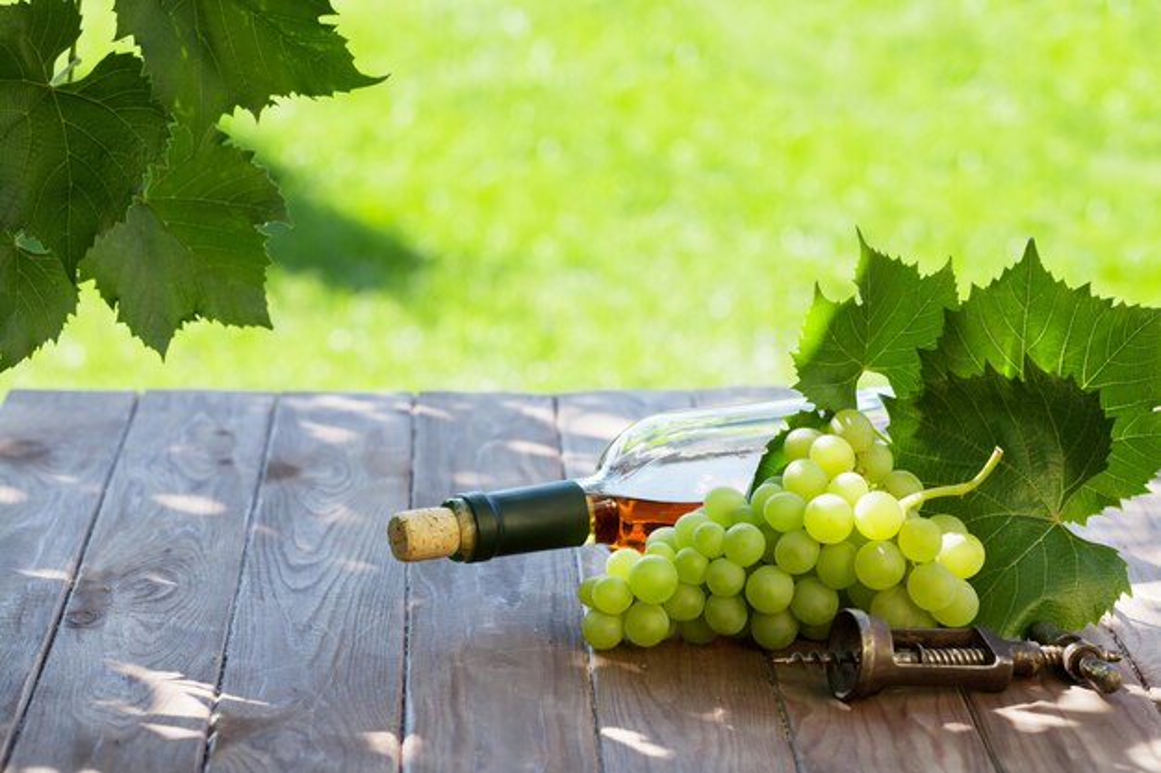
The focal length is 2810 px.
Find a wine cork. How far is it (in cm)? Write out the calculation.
Location: (423, 534)
Edges: (388, 538), (459, 531)
Size in the image = sqrt((459 - 388)^2 + (538 - 531)^2) = 71 px
Real size: about 3.0 cm
Depth = focal length * real size / size in the image = 2810 * 3.0 / 71 = 118.7 cm
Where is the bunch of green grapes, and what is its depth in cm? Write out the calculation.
Location: (794, 555)
Edges: (583, 603), (998, 458)
Size in the image = sqrt((998 - 583)^2 + (603 - 458)^2) = 440 px
Real size: about 18.6 cm
Depth = focal length * real size / size in the image = 2810 * 18.6 / 440 = 118.8 cm
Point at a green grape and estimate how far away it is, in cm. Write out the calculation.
Location: (900, 608)
Edges: (874, 597), (933, 625)
Size in the image = sqrt((933 - 874)^2 + (625 - 597)^2) = 65 px
Real size: about 2.7 cm
Depth = focal length * real size / size in the image = 2810 * 2.7 / 65 = 116.7 cm
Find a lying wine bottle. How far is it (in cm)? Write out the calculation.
Location: (614, 492)
Edges: (395, 555), (878, 399)
Size in the image = sqrt((878 - 395)^2 + (555 - 399)^2) = 508 px
Real size: about 22.7 cm
Depth = focal length * real size / size in the image = 2810 * 22.7 / 508 = 125.6 cm
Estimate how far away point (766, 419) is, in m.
1.307
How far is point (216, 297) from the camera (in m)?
1.215
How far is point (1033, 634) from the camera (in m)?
1.207
